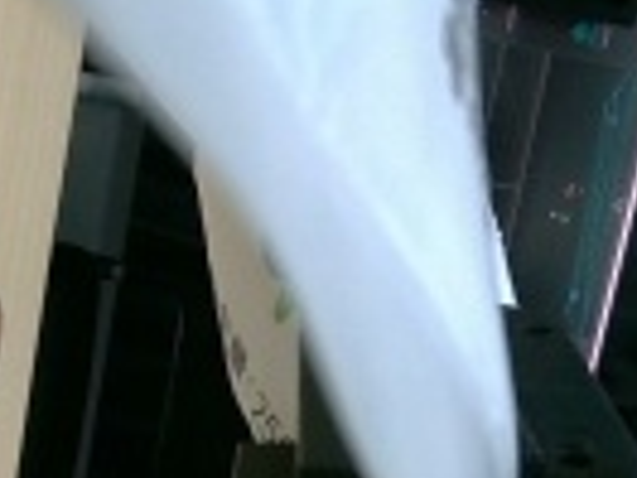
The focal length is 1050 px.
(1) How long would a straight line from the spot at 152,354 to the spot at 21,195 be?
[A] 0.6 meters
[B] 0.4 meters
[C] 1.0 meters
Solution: C
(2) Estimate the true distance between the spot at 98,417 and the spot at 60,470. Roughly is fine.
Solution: 0.1 meters
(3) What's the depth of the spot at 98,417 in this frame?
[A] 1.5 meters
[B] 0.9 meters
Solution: A
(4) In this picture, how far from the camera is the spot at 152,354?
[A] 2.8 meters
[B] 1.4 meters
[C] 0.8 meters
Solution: B
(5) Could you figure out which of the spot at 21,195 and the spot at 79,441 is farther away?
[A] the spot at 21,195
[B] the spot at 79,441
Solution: B
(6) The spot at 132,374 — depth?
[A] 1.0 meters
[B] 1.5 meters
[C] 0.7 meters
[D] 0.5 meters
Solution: B
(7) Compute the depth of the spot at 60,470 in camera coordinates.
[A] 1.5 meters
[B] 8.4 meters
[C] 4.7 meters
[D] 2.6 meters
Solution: A
